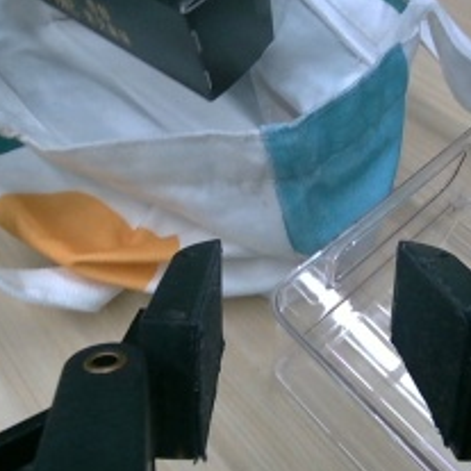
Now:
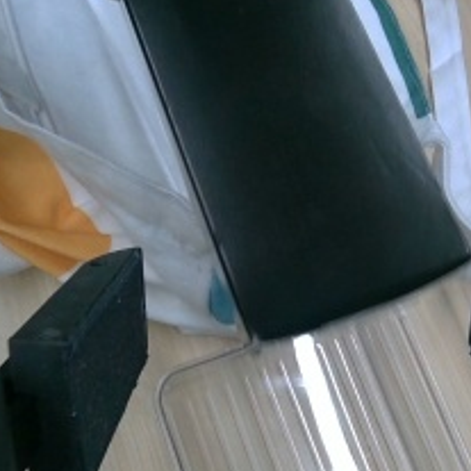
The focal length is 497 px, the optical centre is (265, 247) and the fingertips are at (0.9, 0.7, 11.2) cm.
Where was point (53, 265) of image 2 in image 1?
[137, 276]
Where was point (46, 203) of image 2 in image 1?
[109, 235]
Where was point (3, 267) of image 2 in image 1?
[93, 299]
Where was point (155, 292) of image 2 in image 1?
[236, 266]
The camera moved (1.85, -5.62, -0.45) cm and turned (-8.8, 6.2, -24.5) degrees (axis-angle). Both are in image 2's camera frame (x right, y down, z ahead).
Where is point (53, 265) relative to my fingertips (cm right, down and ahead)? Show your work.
Match in image 1: (137, 276)
Lens distortion: small
With the camera's turn undone = (137, 276) rotated by (8.8, -6.2, 24.5) degrees = (93, 131)
Shift in y = 131 - 265 = -134 px
Pixels from centre = 131 - 247 = -116 px
Depth = (focal length * move down - pixels from centre * move ahead) / shift = (497 * (-5.62) - (-116) * (-0.45)) / (-134) = (-2793.14 - 52.2) / (-134) = -2845.34 / (-134) = 21.2 cm
Right of the camera = (x - centre x) * depth / focal length = (53 - 265) * 21.2 / 497 = -9.0 cm
Down from the camera = (y - centre y) * depth / focal length = (265 - 247) * 21.2 / 497 = 0.8 cm
From the fingertips = (right, down, depth) - fingertips = (-9.0, 0.8, 21.2) - (0.9, 0.7, 11.2) = (-9.9, 0.1, 10.0) cm
If I closed now, would that point be between the fingertips? no
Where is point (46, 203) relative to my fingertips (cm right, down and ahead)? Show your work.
Match in image 1: (109, 235)
Lens distortion: small
With the camera's turn undone = (109, 235) rotated by (8.8, -6.2, 24.5) degrees = (82, 78)
Shift in y = 78 - 203 = -125 px
Pixels from centre = 78 - 247 = -169 px
Depth = (focal length * move down - pixels from centre * move ahead) / shift = (497 * (-5.62) - (-169) * (-0.45)) / (-125) = (-2793.14 - 76.05) / (-125) = -2869.19 / (-125) = 23.0 cm
Right of the camera = (x - centre x) * depth / focal length = (46 - 265) * 23.0 / 497 = -10.1 cm
Down from the camera = (y - centre y) * depth / focal length = (203 - 247) * 23.0 / 497 = -2.0 cm
From the fingertips = (right, down, depth) - fingertips = (-10.1, -2.0, 23.0) - (0.9, 0.7, 11.2) = (-11.0, -2.7, 11.8) cm
If I closed now, would that point be between the fingertips? no
